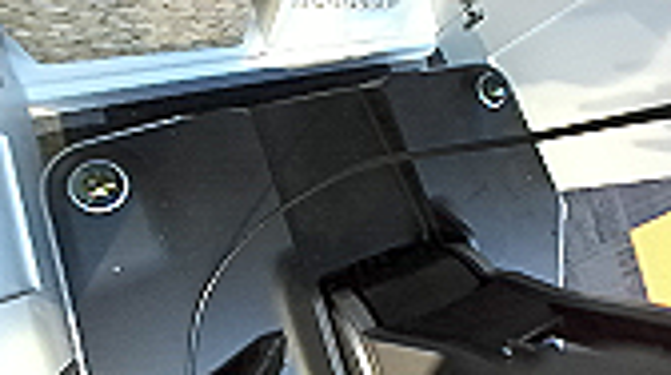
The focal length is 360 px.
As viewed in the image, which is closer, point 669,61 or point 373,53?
point 669,61

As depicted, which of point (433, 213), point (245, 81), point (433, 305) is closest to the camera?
point (433, 305)

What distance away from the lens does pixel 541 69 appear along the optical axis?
640 mm

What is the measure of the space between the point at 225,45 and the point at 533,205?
558 mm

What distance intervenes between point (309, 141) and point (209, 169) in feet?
0.482

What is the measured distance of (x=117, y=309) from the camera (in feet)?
1.143

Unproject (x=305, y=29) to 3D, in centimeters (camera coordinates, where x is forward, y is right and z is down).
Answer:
(68.3, -4.8, -32.1)

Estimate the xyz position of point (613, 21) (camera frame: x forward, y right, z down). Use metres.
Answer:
(0.520, 0.413, -0.257)

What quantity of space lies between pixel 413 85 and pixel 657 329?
1.300 feet

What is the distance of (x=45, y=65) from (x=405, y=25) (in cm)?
65.1

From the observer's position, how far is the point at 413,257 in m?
0.428

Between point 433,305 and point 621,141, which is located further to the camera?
point 621,141

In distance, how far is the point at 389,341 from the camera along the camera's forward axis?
0.289 meters

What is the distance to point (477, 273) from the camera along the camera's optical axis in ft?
1.224

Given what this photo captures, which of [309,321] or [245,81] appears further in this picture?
[245,81]

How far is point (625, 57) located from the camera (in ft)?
1.729

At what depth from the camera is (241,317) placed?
37.8cm

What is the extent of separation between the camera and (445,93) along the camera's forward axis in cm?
53.4

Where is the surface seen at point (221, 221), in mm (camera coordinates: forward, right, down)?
(396, -121, 27)

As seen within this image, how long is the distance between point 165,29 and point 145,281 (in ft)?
1.209

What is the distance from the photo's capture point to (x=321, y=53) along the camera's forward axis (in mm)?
694

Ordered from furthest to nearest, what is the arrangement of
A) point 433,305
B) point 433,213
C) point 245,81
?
1. point 245,81
2. point 433,213
3. point 433,305
